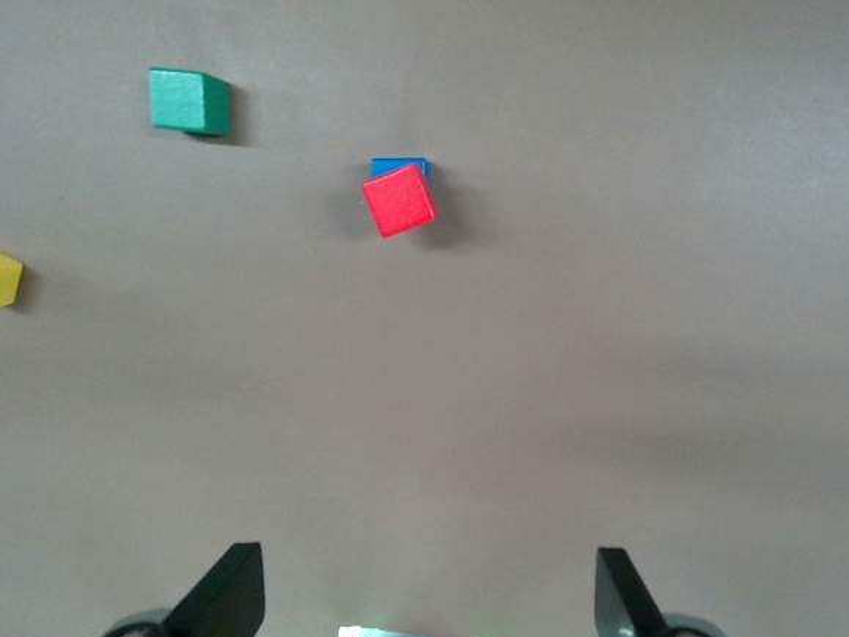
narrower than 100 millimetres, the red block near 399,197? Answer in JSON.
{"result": true}
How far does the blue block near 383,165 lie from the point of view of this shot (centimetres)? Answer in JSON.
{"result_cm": 51.6}
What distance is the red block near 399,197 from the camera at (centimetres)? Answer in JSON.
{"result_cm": 47.7}
